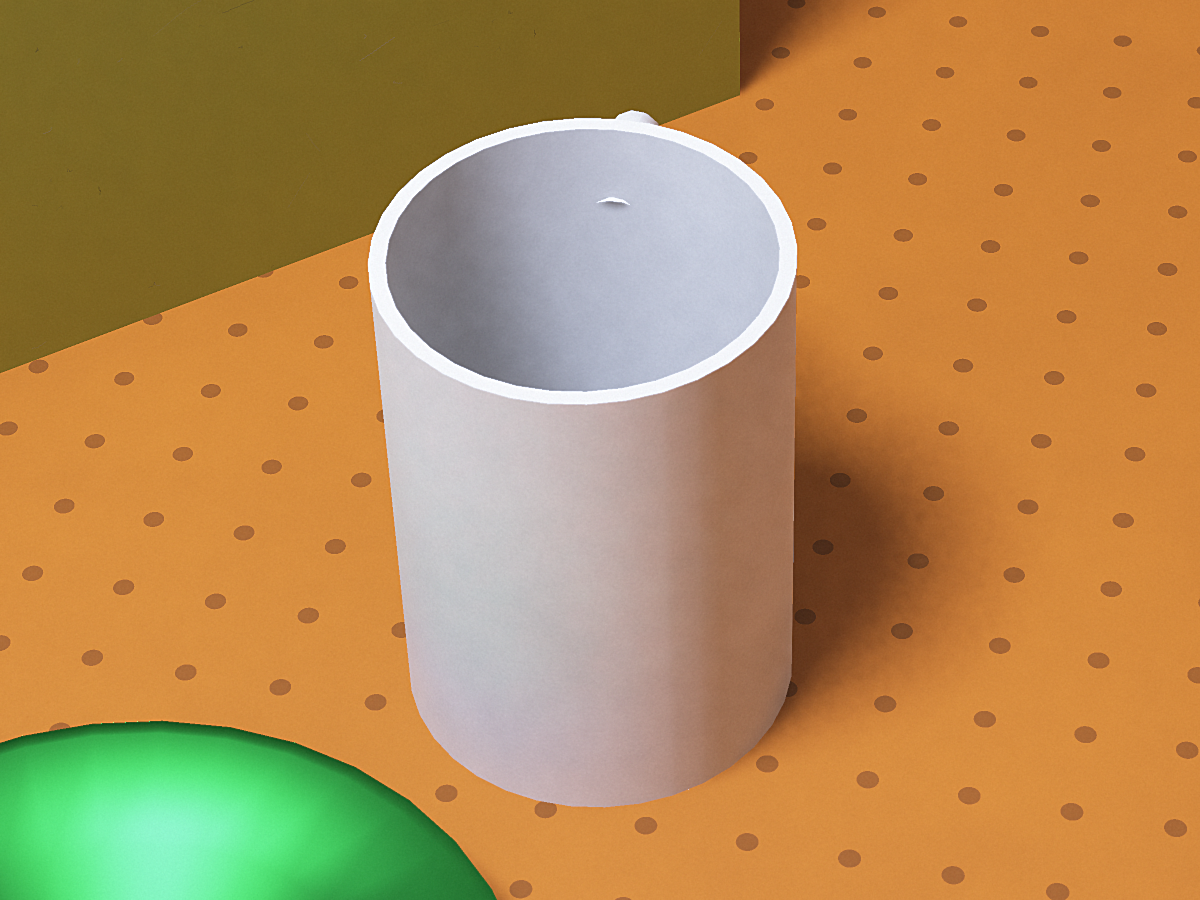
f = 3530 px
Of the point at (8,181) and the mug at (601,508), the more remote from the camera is the point at (8,181).
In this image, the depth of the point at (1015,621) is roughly 69.3 cm.
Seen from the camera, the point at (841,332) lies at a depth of 75.3 cm.
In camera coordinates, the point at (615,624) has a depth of 62.7 cm.
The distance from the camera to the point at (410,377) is 60.5 cm.
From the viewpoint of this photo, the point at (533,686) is 64.1 cm away.
